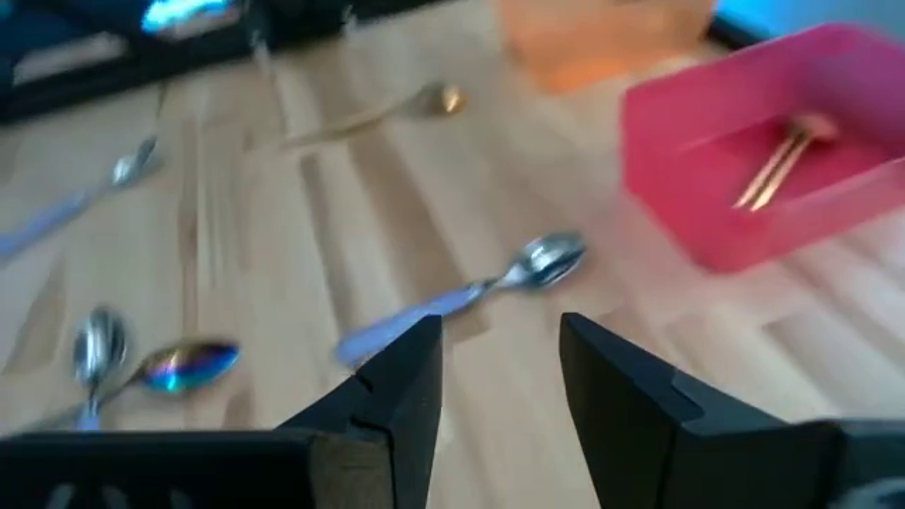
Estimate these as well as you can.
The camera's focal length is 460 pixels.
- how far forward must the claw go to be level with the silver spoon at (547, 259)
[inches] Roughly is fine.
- 7 in
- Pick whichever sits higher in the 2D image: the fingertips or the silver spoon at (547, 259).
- the silver spoon at (547, 259)
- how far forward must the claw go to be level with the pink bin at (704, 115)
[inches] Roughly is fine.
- 10 in
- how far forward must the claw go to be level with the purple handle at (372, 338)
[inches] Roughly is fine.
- 6 in
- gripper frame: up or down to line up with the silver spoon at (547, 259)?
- down
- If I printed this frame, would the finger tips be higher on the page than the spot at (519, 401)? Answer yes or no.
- yes
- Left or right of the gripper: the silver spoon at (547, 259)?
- right
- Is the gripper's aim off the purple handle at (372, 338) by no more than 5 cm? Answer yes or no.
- no
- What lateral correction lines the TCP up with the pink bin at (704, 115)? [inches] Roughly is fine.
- right: 7 in
